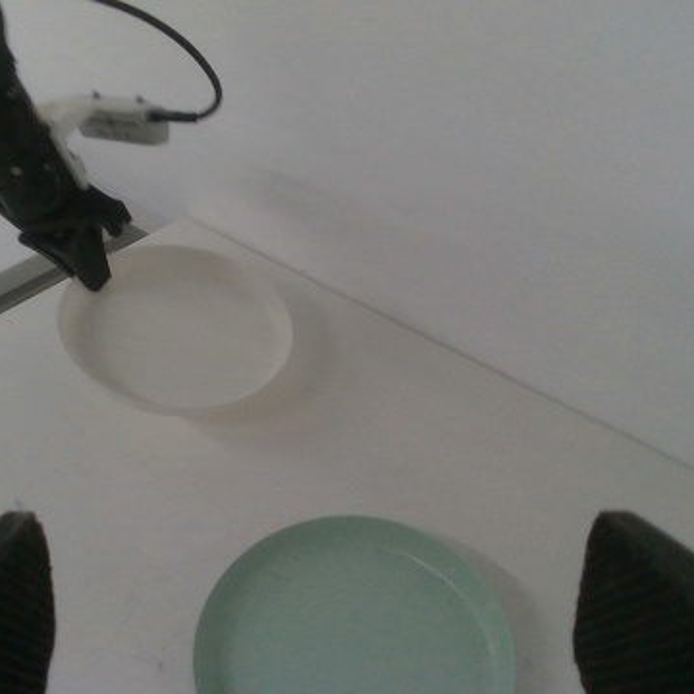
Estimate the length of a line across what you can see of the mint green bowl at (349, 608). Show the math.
Actual size ≈ 18.1 cm
Edges: (205, 605), (500, 605)
Size in pixels = 500 - 205 = 295 px
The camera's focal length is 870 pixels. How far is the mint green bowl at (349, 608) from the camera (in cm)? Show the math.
Distance = focal length · actual size / size in pixels = 870 · 18.1 / 295 = 53.4 cm
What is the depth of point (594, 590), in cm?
11.4
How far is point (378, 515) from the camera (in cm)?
60.4
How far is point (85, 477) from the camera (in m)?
0.637
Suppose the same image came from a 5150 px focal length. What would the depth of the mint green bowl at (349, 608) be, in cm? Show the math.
Distance = focal length · actual size / size in pixels = 5150 · 18.1 / 295 = 316.0 cm
